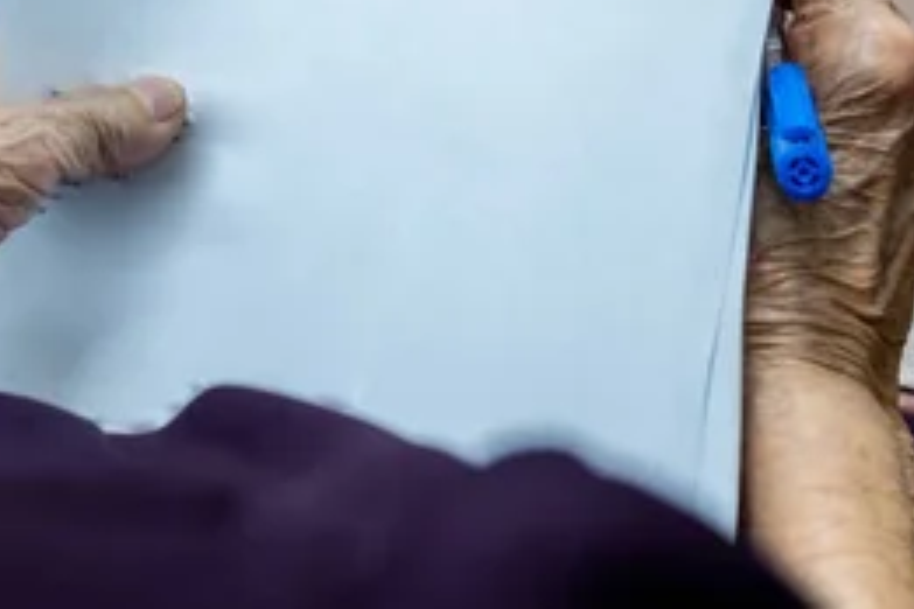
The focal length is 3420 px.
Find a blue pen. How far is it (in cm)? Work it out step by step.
Pixel: (793, 124)
Endpoints: (775, 12), (807, 201)
Span in pixels = sqrt((807 - 775)^2 + (201 - 12)^2) = 192 px
Real span ≈ 5.1 cm
Distance = focal length * real span / span in pixels = 3420 * 5.1 / 192 = 90.8 cm
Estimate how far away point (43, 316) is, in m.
0.96
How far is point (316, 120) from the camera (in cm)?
95.0
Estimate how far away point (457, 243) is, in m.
0.92
